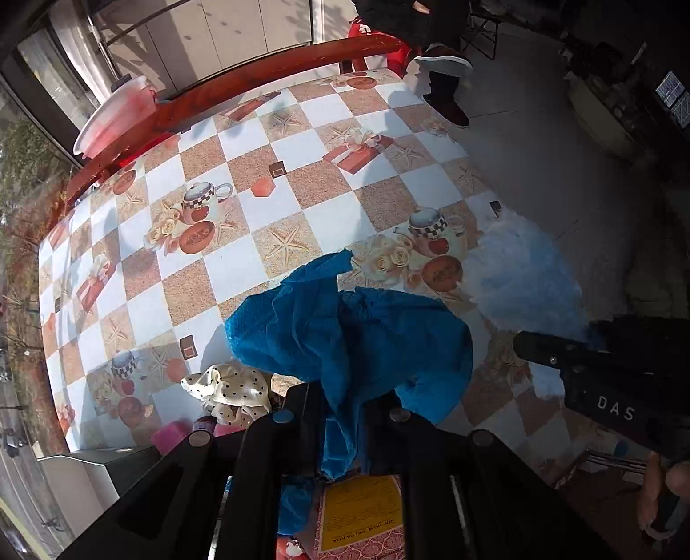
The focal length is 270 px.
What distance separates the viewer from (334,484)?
0.214m

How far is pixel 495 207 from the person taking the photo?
0.324 meters

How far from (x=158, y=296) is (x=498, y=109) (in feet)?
5.848

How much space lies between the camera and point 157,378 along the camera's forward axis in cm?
25.1

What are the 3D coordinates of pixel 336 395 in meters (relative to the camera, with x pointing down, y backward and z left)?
(0.038, -0.083, 0.003)

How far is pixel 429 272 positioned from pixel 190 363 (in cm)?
28.8

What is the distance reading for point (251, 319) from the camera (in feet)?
0.313

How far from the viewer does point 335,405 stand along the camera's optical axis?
0.274ft

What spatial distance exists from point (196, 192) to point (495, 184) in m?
1.144

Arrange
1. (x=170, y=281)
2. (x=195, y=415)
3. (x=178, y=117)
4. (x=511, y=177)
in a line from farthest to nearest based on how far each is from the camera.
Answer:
1. (x=511, y=177)
2. (x=178, y=117)
3. (x=170, y=281)
4. (x=195, y=415)

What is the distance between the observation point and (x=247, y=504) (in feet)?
0.129

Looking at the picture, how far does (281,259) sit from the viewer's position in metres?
0.296

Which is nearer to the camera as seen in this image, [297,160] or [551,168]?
[297,160]

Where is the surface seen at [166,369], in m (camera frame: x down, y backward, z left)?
(0.102, -0.255, 0.207)

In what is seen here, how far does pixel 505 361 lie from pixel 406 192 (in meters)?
0.237

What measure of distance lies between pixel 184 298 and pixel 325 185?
0.710 feet

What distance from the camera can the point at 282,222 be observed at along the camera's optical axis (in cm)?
30.7

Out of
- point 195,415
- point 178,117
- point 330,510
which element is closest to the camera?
point 330,510

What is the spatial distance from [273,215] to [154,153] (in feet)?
0.842

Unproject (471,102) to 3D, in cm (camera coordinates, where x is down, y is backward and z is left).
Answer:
(-100.7, -117.7, -71.0)

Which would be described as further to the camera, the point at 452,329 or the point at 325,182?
the point at 325,182

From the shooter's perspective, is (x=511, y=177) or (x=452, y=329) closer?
(x=452, y=329)

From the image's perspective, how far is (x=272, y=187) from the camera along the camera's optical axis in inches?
12.61
